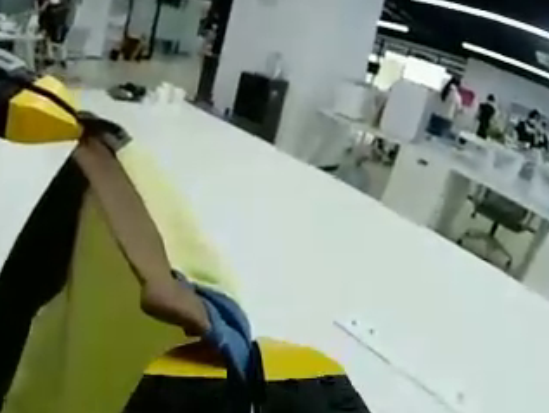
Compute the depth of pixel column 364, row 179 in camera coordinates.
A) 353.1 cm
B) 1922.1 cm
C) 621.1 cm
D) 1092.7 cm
A
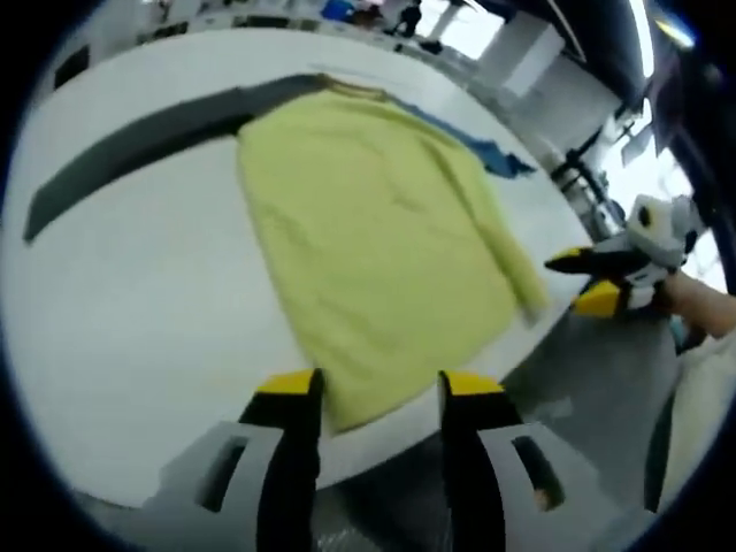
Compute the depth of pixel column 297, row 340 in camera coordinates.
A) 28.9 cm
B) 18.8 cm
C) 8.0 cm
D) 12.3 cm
D
